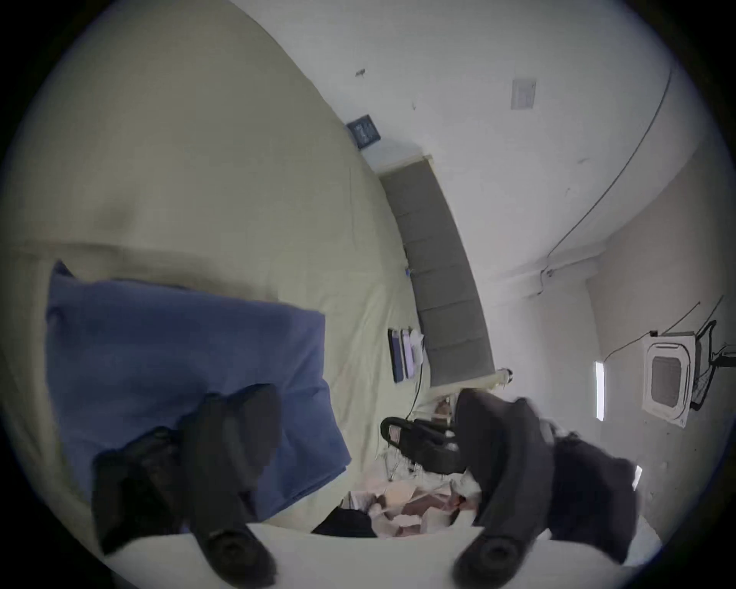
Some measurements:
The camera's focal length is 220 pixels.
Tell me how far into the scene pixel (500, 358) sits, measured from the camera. 424.9 centimeters
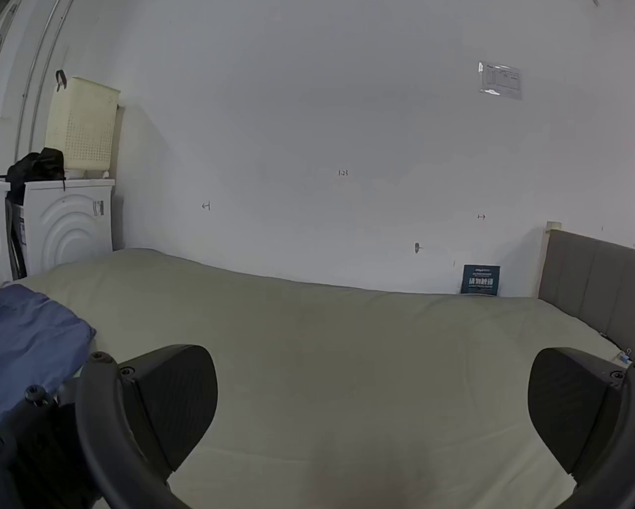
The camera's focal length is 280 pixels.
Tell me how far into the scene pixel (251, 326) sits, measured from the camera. 76.8 centimeters
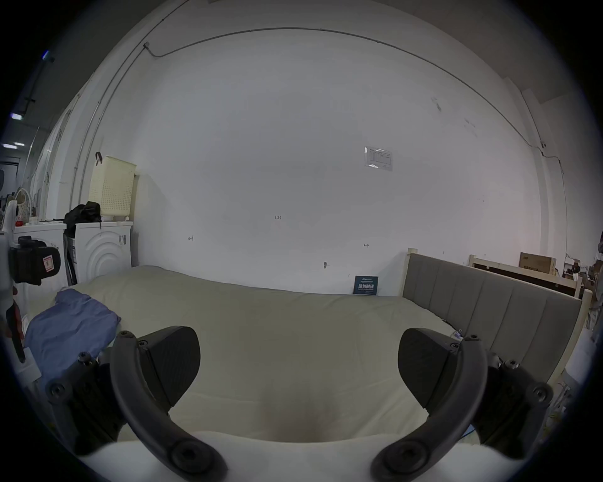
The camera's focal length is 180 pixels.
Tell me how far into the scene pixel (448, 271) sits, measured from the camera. 68.5 centimeters
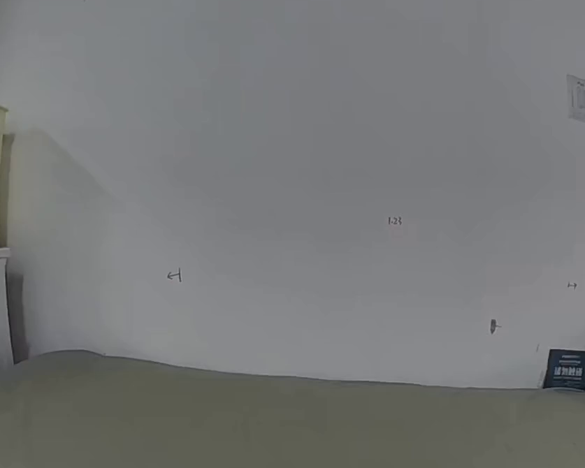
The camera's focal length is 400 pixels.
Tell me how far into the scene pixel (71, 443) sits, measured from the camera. 58.4 centimeters
